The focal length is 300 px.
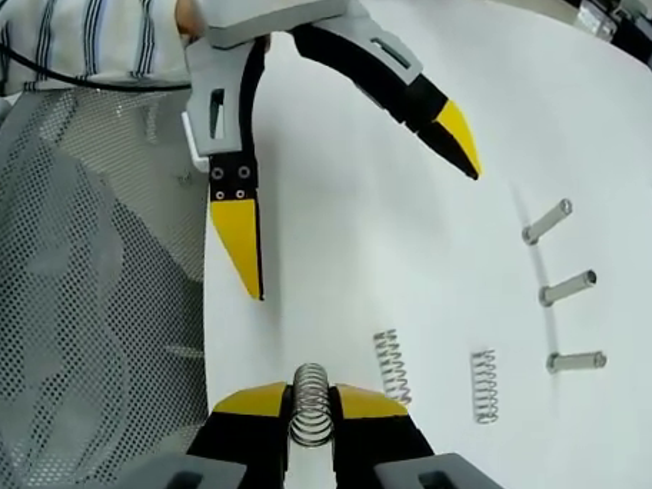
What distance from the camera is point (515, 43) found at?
0.33 meters

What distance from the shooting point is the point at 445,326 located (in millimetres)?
197

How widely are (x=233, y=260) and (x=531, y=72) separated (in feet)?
1.49

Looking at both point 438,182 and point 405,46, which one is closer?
point 405,46

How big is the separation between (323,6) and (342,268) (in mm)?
169

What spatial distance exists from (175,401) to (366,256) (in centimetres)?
18.9

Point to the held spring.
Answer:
(309, 422)

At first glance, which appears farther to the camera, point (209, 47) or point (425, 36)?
point (425, 36)

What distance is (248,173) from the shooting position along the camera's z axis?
12.7cm

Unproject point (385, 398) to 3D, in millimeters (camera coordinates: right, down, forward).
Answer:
(22, 53, 95)

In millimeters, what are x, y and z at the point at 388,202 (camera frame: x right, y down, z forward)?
(49, -33, 235)

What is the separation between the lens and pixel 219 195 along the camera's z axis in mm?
125

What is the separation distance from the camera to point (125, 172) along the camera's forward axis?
217 millimetres

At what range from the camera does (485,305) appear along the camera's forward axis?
20.0cm

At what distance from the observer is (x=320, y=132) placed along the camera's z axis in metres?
0.27

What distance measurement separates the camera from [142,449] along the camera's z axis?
15.0 cm

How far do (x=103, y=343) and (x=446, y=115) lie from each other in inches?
10.47
